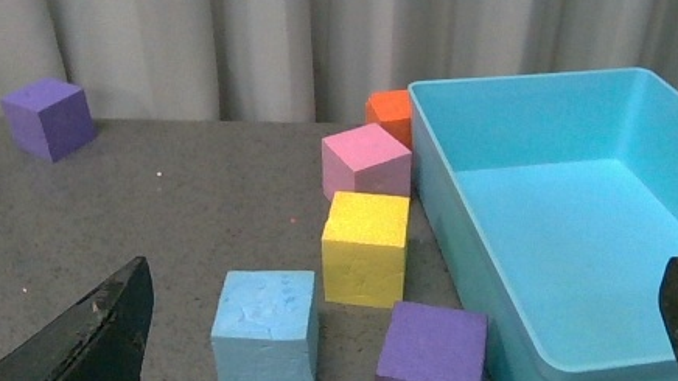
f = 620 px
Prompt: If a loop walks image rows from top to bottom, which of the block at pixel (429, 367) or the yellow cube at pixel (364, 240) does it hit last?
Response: the block

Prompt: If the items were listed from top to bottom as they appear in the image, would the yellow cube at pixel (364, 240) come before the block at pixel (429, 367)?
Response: yes

